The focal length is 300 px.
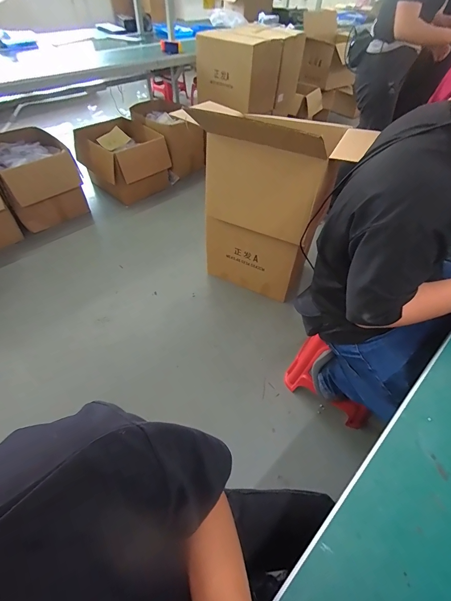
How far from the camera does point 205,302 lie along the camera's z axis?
64.94 inches

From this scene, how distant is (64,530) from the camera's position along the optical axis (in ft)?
0.549

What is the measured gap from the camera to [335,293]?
0.759 meters

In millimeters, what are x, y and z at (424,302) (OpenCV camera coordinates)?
(385, 5, 573)

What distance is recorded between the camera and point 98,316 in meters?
1.526

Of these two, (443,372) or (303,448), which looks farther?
(303,448)

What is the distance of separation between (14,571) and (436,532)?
48.8cm

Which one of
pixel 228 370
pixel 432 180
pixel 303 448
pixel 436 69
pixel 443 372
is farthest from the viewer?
pixel 436 69

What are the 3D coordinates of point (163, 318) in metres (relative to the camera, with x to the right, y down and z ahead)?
(-0.333, 0.097, 1.593)

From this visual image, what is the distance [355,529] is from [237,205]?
133.4 cm

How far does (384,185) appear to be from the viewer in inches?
20.48

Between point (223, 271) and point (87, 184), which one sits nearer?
point (223, 271)

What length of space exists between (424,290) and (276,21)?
255.4cm

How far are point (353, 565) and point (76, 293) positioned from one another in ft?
5.607

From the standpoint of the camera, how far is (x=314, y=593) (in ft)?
1.152

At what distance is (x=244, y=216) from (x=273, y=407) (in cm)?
93.5

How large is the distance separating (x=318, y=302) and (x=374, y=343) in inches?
6.90

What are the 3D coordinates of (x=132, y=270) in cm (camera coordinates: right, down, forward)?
(-52.8, -17.0, 167.3)

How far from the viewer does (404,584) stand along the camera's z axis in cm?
36.0

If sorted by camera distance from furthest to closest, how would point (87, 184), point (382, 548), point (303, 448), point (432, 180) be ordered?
point (87, 184), point (303, 448), point (432, 180), point (382, 548)

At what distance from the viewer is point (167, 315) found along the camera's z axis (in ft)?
5.255

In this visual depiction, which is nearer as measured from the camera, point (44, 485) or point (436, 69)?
point (44, 485)

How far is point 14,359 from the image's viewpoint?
1334mm
